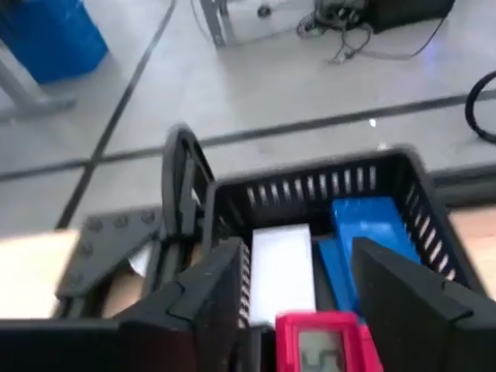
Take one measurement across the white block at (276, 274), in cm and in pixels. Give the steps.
Real size ≈ 3.2 cm
Endpoints: (251, 276), (312, 272)
Size in the image = sqrt((312 - 251)^2 + (276 - 272)^2) = 61 px
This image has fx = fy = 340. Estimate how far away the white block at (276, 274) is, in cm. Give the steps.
Distance = focal length * real size / size in the image = 340 * 3.2 / 61 = 17.8 cm
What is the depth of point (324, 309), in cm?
16.4
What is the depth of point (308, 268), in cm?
17.0
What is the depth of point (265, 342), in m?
0.141
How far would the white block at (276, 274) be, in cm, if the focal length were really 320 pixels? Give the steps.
Distance = focal length * real size / size in the image = 320 * 3.2 / 61 = 16.8 cm
